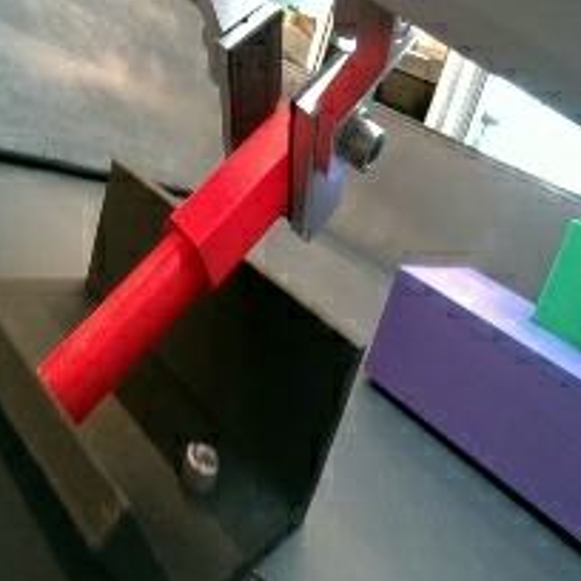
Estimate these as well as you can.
is pixel (106, 502) nearer to camera compared to pixel (140, 371)
Answer: yes
Pixel (542, 243) — depth? (in millimetres) No need to be exact. Digits only.
Answer: 489
Depth of pixel (414, 183) from the viewer? (in millimetres) No need to be exact. Digits only.
Answer: 554
Can you tell if pixel (175, 328) is closer to the camera than pixel (368, 197)?
Answer: yes
How far into the scene is pixel (408, 146), counting from the camera? (in millimetres) No need to be exact. Digits only.
Answer: 560
How distant is pixel (408, 146) from pixel (368, 197)? (in millimetres) No need to be exact. Digits only.
Answer: 67
